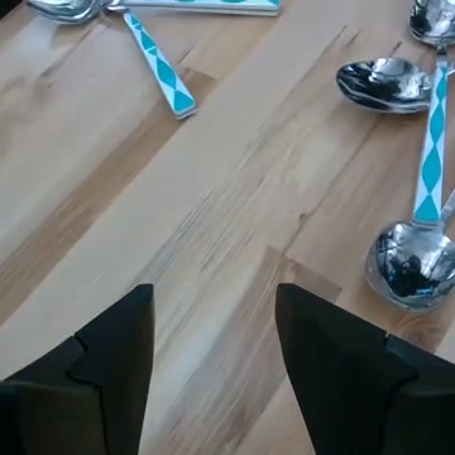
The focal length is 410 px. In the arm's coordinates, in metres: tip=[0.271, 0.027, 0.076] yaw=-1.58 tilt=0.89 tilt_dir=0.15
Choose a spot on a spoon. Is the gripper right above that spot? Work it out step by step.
Spoon: at (417, 260)
Where the gripper would land: (239, 368)
Offset right in the image ≈ 0.080 m
Offset up in the image ≈ 0.037 m
Image right, in the arm's axes = (cos(yaw), sin(yaw)) = (cos(-1.58), sin(-1.58)) = (-0.009, -1.000)
Image up, in the arm's axes = (-sin(yaw), cos(yaw)) = (1.000, -0.009)
Move = offset right × image right + offset up × image up = 0.080 × (-0.009, -1.000) + 0.037 × (1.000, -0.009) = (0.036, -0.080) m
Target = tip + move = (0.271, 0.027) + (0.036, -0.080) = (0.307, -0.053) m
Length of the move = √(0.036² + (-0.080)²) = 0.088 m
Lined up (within 0.02 m)? 0.088 ≥ 0.02, so no
